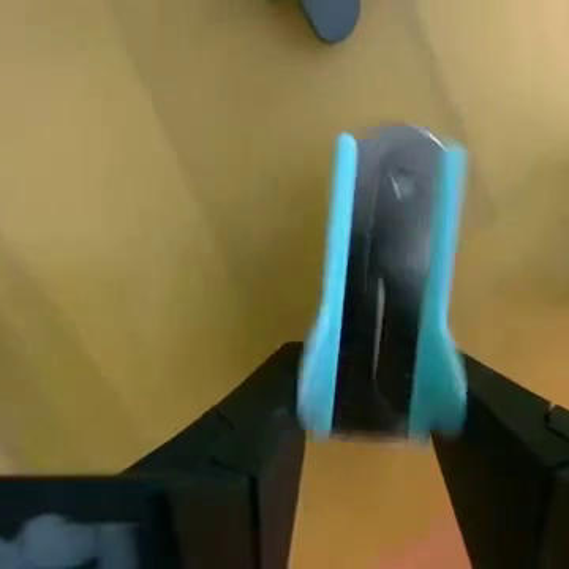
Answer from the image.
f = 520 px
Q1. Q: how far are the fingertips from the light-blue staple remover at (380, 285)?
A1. 0.028 metres

